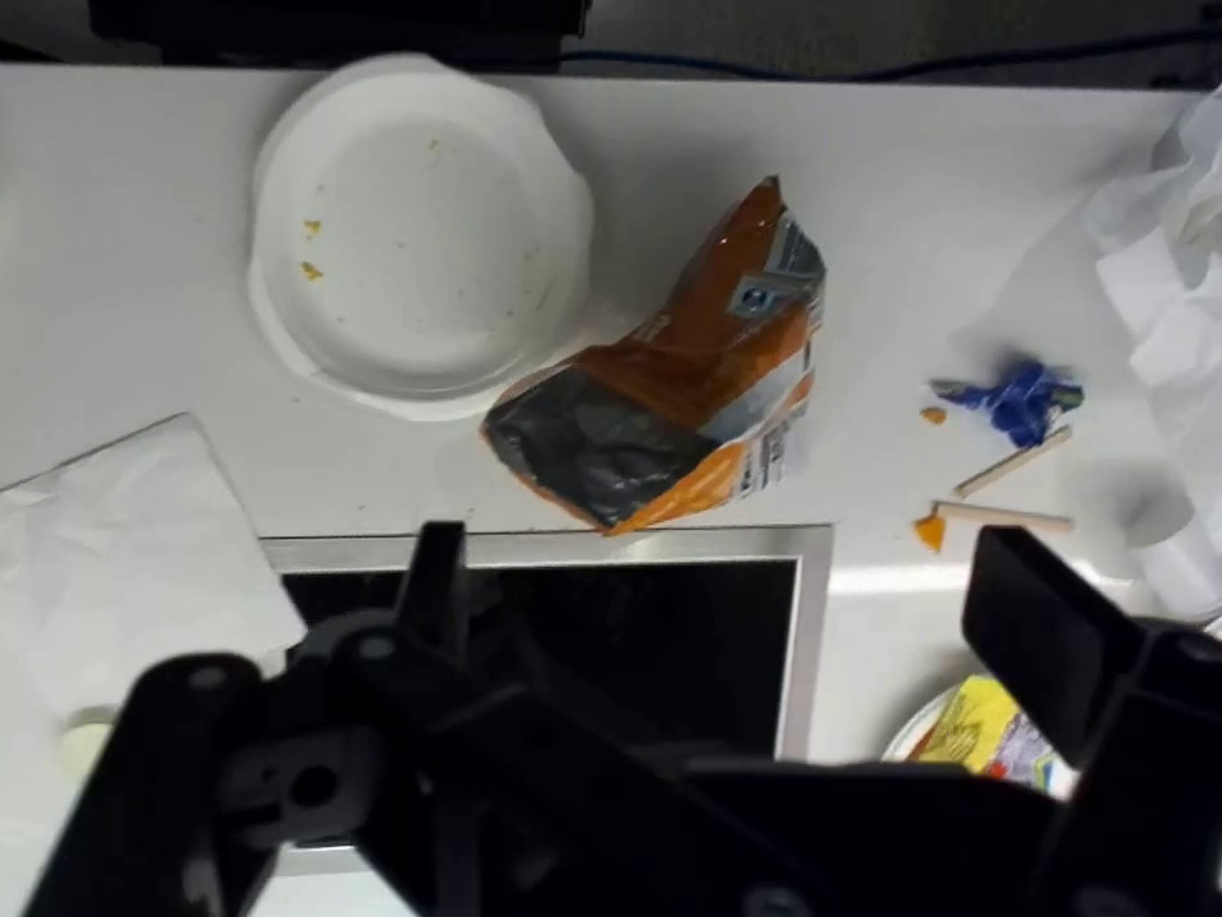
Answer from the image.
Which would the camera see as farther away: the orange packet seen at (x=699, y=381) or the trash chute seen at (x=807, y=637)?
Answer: the trash chute
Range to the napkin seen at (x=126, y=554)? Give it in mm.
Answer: 427 millimeters
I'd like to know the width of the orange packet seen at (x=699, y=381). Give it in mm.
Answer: 135 millimeters
